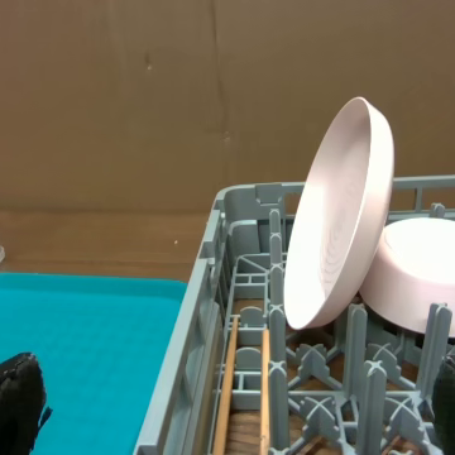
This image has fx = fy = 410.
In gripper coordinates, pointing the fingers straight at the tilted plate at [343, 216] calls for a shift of 88mm right and 65mm down.
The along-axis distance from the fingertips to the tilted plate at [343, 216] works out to 246mm.
